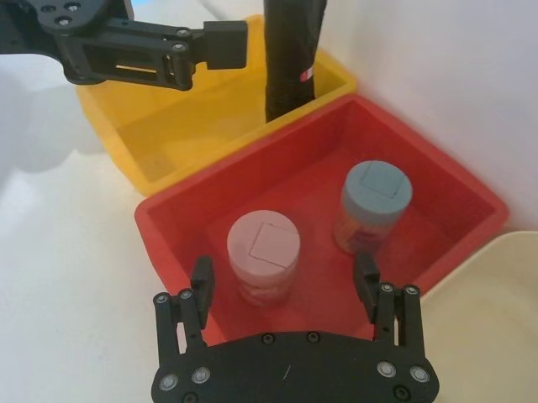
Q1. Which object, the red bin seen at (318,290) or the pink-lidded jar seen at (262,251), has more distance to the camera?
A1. The red bin

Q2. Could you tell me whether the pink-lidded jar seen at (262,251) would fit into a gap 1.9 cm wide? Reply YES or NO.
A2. NO

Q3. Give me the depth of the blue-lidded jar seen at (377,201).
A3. 23.6 cm

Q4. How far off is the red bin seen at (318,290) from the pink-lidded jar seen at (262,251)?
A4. 9.2 cm

